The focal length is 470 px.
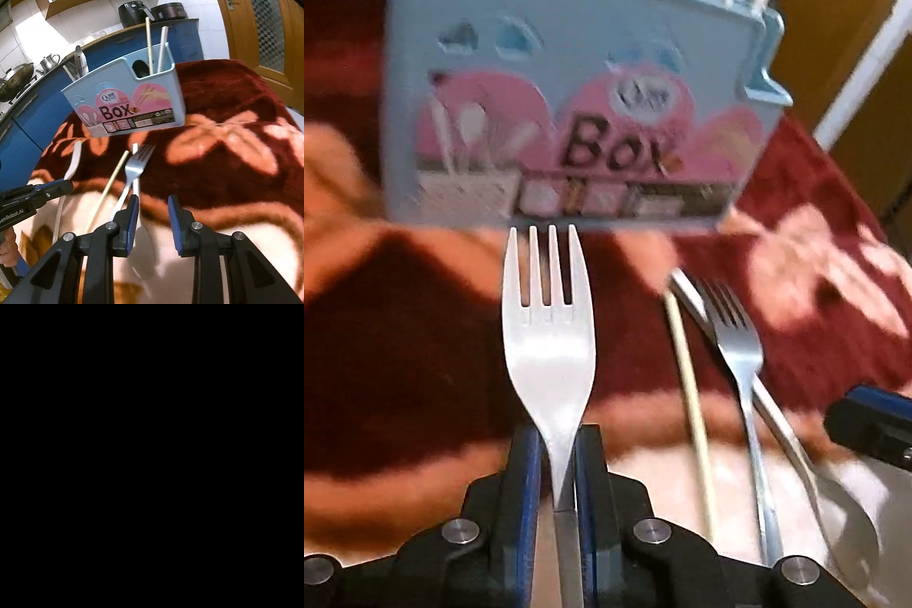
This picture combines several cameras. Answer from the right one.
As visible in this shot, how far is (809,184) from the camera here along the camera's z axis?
0.352m

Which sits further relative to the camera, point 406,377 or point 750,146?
point 750,146

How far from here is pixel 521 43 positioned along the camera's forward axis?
14.3 centimetres

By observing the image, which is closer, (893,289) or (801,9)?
(893,289)

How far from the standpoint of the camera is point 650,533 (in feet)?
0.258

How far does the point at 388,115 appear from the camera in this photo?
155 mm

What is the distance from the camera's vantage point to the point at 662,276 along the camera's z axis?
216 mm

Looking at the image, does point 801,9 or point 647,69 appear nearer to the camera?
point 647,69

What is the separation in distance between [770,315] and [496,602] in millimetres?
196

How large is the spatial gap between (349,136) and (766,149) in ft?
0.969

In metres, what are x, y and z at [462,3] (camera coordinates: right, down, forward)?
(-0.045, -0.098, 0.126)

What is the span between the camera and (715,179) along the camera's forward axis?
231mm

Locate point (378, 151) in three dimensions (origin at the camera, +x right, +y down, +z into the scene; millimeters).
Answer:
(-114, -78, 211)

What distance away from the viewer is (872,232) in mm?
362

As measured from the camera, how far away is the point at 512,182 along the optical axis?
18.8cm

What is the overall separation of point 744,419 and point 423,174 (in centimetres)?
16.0

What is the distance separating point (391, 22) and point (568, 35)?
61 millimetres

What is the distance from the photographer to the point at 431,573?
2.51 inches

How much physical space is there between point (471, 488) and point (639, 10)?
15.8cm

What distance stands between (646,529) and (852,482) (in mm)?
153

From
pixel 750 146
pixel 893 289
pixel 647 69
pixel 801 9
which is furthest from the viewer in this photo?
pixel 801 9

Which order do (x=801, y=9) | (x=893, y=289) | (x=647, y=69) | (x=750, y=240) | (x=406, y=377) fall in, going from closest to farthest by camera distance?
(x=406, y=377)
(x=647, y=69)
(x=750, y=240)
(x=893, y=289)
(x=801, y=9)

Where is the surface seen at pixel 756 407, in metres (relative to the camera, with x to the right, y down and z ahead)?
(0.062, 0.042, 0.188)
